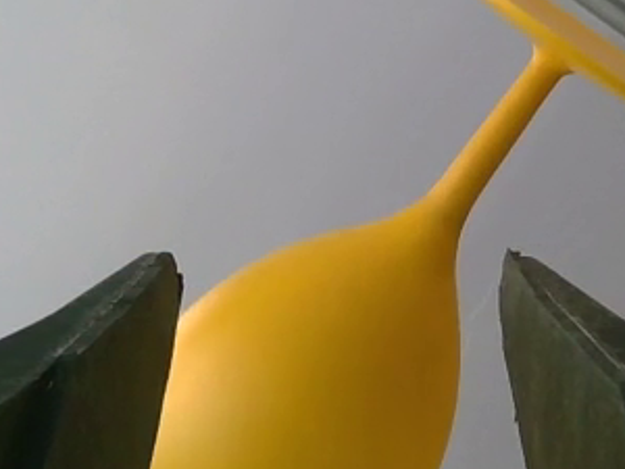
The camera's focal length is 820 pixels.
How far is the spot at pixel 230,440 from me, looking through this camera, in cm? 18 centimeters.
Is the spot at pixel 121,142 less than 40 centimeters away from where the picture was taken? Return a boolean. False
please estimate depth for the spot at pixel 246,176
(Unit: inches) 32 inches.
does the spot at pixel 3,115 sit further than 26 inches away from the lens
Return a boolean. True
